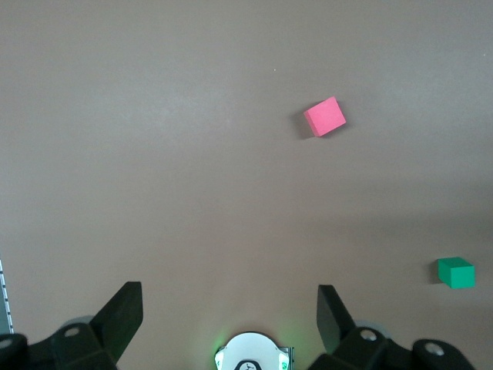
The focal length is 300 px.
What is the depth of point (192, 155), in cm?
69.2
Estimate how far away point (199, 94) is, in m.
0.67
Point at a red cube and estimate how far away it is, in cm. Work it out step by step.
Pixel: (324, 116)
Edges: (309, 125), (340, 109)
Size in the image = √((340 - 309)² + (125 - 109)²) = 35 px
Physical size ≈ 6.7 cm
Distance from the camera = focal length · physical size / size in the image = 300 · 6.7 / 35 = 57.4 cm
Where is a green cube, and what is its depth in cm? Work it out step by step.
Pixel: (456, 271)
Edges: (456, 257), (456, 288)
Size in the image = 288 - 257 = 31 px
Physical size ≈ 7.3 cm
Distance from the camera = focal length · physical size / size in the image = 300 · 7.3 / 31 = 70.6 cm
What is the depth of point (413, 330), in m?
0.73
